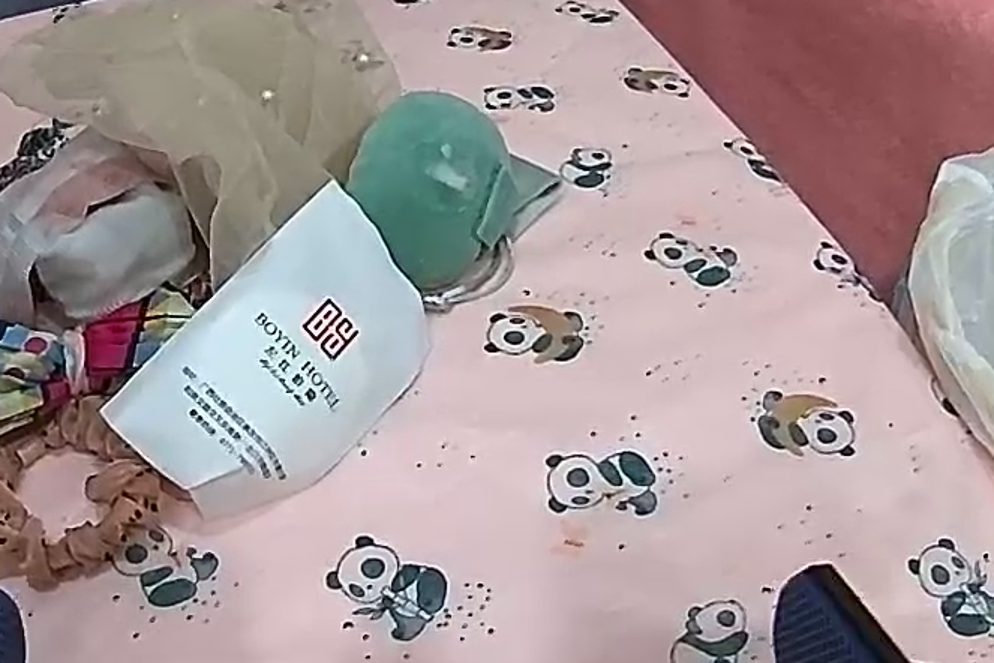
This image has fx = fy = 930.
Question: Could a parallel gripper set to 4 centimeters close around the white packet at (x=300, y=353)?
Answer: no

